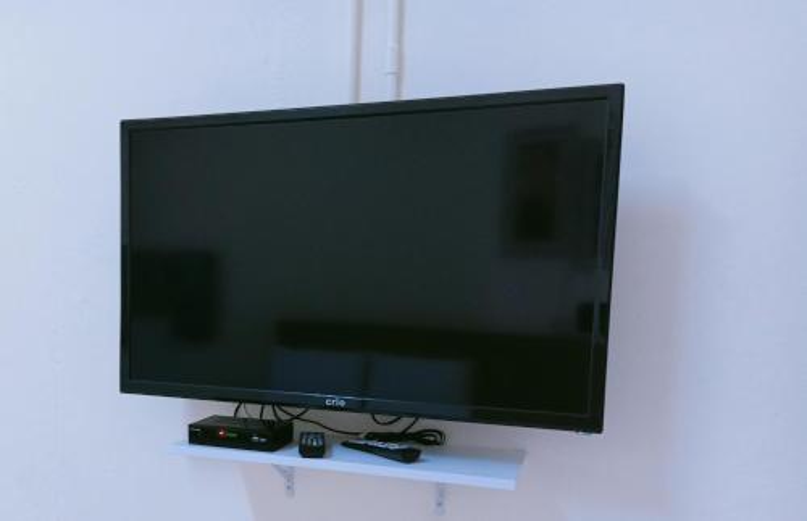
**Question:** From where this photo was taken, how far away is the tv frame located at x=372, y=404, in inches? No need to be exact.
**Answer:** 44 inches

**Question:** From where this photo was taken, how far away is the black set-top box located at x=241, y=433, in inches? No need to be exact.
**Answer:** 46 inches

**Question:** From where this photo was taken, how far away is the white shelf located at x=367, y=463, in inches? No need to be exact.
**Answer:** 43 inches

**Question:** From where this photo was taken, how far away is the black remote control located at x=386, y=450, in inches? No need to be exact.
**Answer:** 43 inches

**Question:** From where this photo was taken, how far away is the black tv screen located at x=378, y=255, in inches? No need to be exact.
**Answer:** 44 inches

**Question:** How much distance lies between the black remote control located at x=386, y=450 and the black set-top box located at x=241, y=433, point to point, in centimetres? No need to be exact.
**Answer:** 24 centimetres

